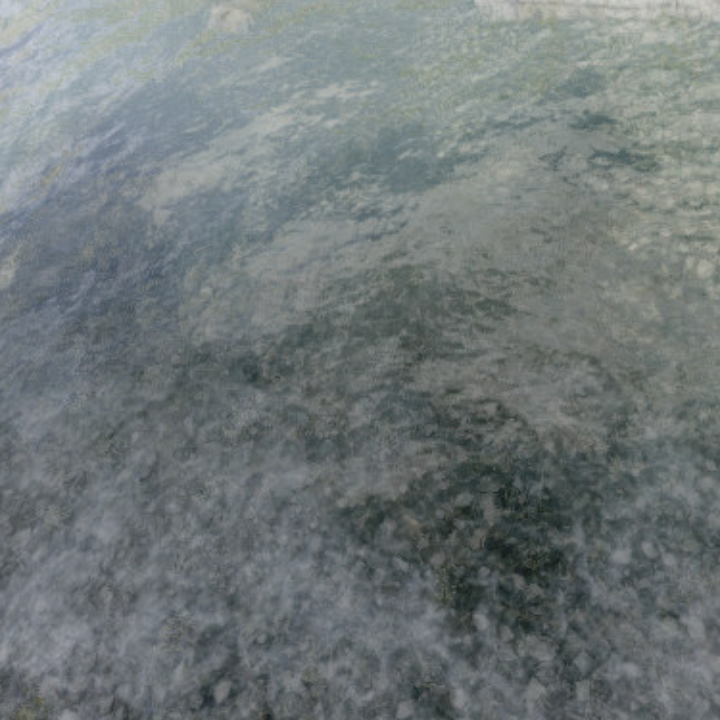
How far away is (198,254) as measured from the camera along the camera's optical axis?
11584 millimetres

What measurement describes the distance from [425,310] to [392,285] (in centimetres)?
81

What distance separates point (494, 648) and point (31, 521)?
6.57 m

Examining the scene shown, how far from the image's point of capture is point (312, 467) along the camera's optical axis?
26.8 ft

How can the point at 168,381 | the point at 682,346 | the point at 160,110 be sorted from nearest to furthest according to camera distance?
the point at 682,346
the point at 168,381
the point at 160,110

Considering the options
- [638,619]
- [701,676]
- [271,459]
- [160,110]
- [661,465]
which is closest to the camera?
[701,676]

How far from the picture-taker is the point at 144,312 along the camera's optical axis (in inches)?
438

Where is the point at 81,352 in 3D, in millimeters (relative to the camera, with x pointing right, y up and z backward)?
(-4470, 147, -11059)

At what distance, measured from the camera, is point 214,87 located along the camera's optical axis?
1489 cm

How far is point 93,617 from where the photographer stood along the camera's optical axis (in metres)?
7.98

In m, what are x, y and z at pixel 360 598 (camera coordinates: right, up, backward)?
(0.06, -2.64, -6.97)

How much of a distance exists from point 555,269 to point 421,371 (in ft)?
8.00

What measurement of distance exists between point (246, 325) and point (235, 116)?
6.16 m

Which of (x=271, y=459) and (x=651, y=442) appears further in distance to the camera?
(x=271, y=459)

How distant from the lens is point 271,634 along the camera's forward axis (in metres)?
7.09

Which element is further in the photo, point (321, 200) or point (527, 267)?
point (321, 200)

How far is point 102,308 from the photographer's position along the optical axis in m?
11.6

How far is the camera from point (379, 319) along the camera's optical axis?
9.23 metres

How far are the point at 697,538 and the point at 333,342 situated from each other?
5533 millimetres

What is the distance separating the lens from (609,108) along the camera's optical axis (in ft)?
32.2

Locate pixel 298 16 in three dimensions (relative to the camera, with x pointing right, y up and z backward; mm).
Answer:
(-1366, 8366, -15201)

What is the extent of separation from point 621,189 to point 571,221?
953 mm

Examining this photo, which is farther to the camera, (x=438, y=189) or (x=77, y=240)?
(x=77, y=240)
